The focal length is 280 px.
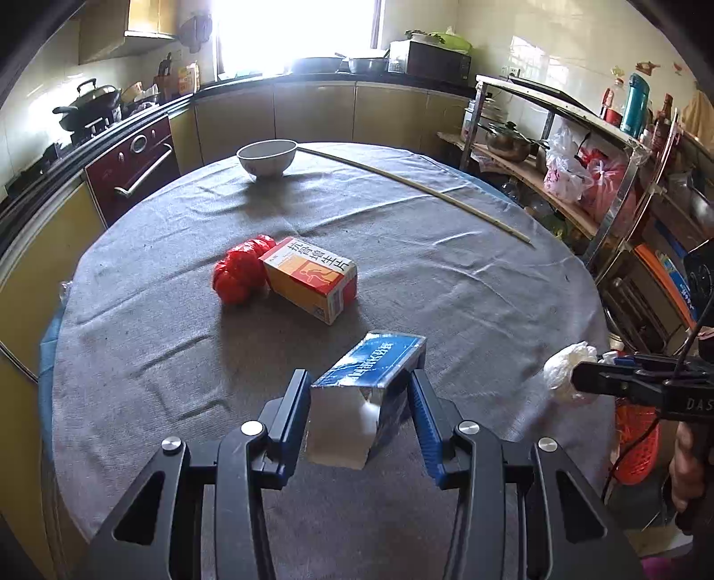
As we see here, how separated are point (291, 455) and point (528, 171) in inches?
41.08

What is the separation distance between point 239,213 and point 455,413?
1.321 feet

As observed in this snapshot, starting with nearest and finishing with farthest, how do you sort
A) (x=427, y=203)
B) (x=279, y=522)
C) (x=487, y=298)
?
(x=279, y=522)
(x=487, y=298)
(x=427, y=203)

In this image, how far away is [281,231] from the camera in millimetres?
347

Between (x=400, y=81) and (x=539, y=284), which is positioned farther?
(x=400, y=81)

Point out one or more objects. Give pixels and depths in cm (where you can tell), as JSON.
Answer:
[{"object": "crumpled red plastic bag", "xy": [238, 272], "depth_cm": 24.5}, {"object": "wrinkled grey cloth", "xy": [446, 285], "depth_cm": 30.3}, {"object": "open blue-and-silver cardboard carton", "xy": [370, 379], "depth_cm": 11.5}, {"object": "white ceramic bowl", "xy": [266, 157]}, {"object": "long pale stick", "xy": [419, 187], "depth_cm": 46.3}]

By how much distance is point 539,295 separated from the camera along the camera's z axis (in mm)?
307

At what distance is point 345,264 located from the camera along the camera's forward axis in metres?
0.24

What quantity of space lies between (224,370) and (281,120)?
141.9 cm

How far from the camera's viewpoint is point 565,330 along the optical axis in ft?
0.88

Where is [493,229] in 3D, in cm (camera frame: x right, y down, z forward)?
(22.5, -12.6, 39.8)

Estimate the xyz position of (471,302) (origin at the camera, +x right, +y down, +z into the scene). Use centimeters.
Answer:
(12.9, -0.5, 29.0)

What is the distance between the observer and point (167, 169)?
0.75m

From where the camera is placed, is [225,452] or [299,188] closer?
[225,452]

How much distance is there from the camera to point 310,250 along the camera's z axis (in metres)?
0.26

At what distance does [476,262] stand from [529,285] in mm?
82

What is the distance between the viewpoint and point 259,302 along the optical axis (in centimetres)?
27.0

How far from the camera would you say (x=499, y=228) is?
40.3 cm
